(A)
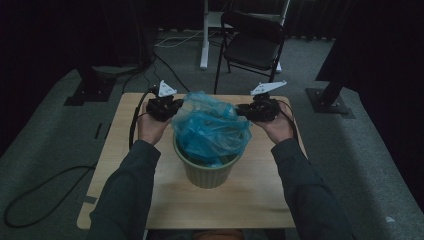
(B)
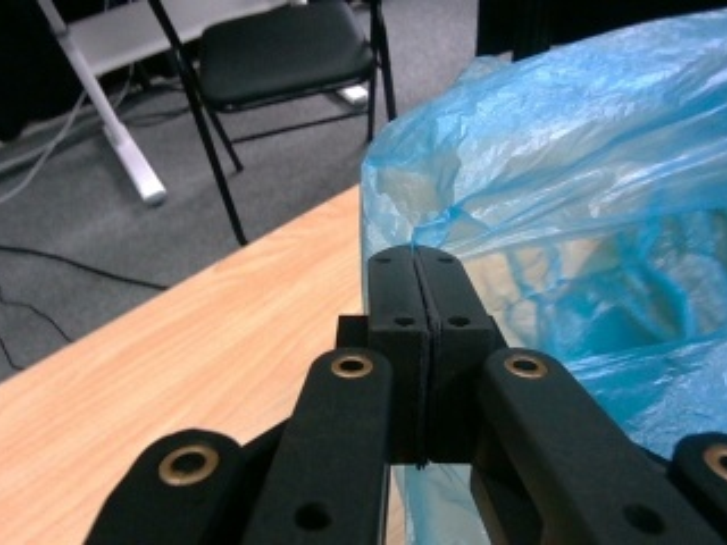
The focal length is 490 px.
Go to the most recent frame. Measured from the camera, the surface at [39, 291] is 128.8 cm away.
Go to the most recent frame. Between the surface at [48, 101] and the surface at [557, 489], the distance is 218.8 cm.
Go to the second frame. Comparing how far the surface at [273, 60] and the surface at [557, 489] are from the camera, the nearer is the surface at [557, 489].
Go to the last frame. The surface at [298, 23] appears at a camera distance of 114.7 cm.
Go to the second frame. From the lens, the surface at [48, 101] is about 178.5 cm away.
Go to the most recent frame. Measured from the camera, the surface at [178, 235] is 137.7 cm away.
